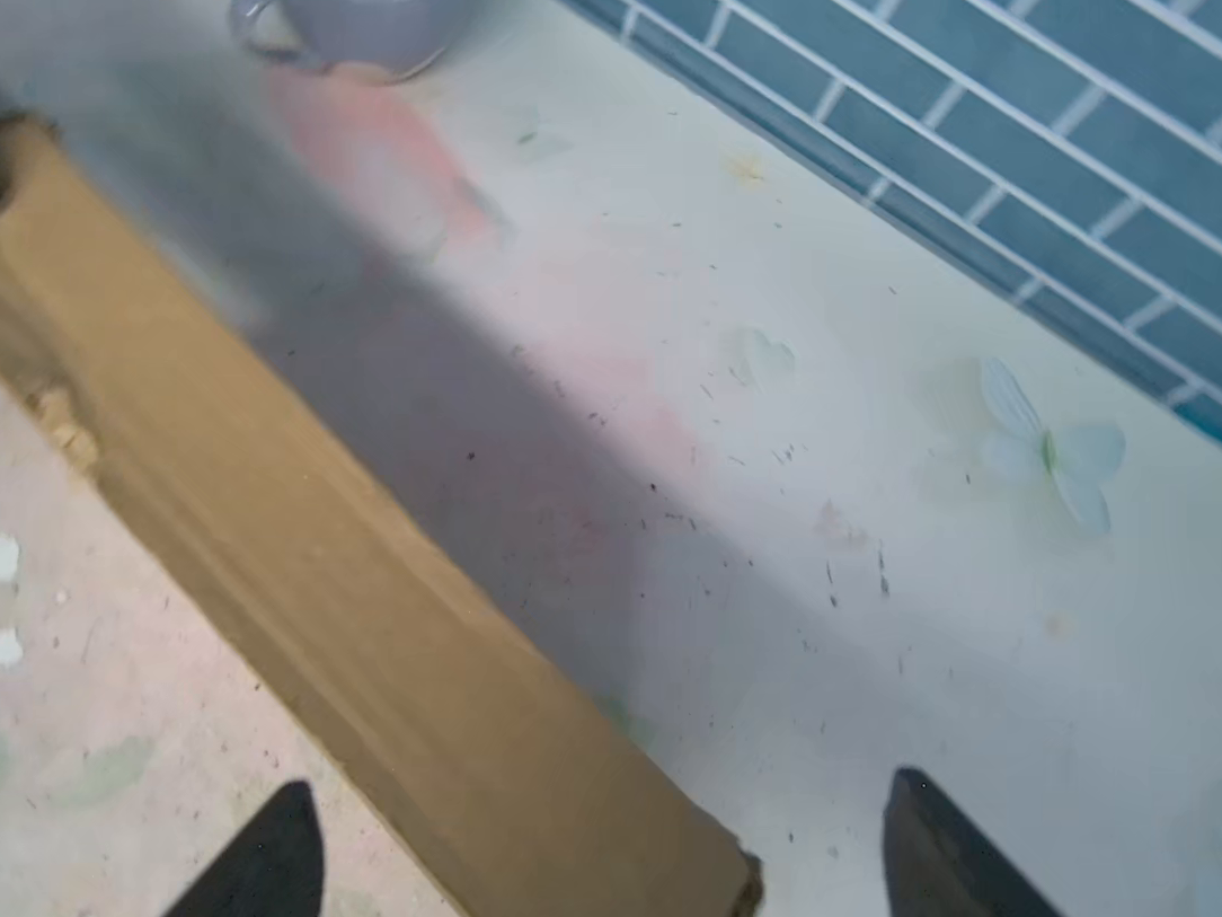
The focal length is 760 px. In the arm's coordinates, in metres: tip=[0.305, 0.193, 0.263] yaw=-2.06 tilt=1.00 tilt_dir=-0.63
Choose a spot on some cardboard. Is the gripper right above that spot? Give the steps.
Cardboard: pixel (247, 492)
Spot straight below the gripper: (502, 832)
Offset right in the picture ≈ -0.067 m
Offset up in the picture ≈ 0.070 m
Picture right, in the arm's axes = (cos(yaw), sin(yaw)) = (cos(-2.06), sin(-2.06)) = (-0.470, -0.883)
Picture up, in the arm's axes = (-sin(yaw), cos(yaw)) = (0.883, -0.470)
Move = offset right × picture right + offset up × picture up = -0.067 × (-0.470, -0.883) + 0.070 × (0.883, -0.470) = (0.093, 0.026) m
New position = tip + move = (0.305, 0.193) + (0.093, 0.026) = (0.398, 0.219) m
Length of the move = √(0.093² + 0.026²) = 0.097 m
Lined up (within 0.02 m)? 0.097 ≥ 0.02, so no
